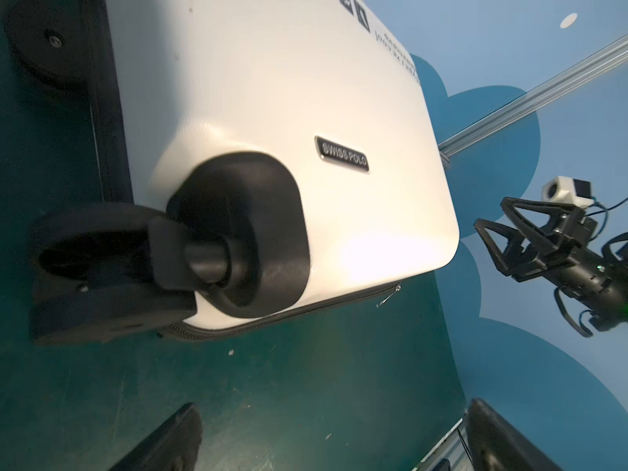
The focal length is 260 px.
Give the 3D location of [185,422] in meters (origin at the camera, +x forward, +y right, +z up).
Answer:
(0.081, -0.039, -0.053)

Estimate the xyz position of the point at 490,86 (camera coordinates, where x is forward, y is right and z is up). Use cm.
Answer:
(64.3, 44.4, 34.7)

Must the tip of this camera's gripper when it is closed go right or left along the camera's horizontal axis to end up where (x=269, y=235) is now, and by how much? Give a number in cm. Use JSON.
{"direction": "left", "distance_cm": 2.9}

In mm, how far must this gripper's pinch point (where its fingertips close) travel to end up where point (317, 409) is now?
322

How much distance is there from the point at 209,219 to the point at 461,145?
0.863 metres

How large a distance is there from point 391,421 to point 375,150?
1.495 ft

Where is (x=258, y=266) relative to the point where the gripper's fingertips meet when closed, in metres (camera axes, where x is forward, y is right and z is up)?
(0.038, -0.033, 0.041)

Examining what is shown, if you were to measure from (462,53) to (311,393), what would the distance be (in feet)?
2.221

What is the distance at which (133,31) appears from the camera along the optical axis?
0.163m

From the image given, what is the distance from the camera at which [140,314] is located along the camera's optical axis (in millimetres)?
110

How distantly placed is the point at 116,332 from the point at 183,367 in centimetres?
18.9

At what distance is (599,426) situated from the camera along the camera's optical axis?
19.80 inches

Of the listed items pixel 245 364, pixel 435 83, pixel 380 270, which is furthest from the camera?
pixel 435 83

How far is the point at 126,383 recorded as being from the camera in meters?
0.246

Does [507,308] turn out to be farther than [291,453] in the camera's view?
Yes

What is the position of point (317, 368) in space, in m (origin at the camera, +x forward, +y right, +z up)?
(0.379, 0.007, -0.183)

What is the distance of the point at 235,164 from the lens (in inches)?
5.33

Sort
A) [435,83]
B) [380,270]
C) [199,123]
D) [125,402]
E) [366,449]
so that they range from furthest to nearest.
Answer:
[435,83] → [366,449] → [125,402] → [380,270] → [199,123]

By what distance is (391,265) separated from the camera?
21.1 cm

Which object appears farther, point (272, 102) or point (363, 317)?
point (363, 317)

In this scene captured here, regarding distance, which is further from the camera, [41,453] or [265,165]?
[41,453]

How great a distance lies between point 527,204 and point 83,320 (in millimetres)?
409

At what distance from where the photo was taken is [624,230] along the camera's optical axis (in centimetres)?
51.6

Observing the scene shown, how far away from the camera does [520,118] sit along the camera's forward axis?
27.03 inches

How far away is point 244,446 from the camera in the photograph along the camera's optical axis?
291 mm

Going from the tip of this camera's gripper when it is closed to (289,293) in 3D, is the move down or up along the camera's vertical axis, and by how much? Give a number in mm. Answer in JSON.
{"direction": "up", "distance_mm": 26}

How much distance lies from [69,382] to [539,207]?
50.2 cm
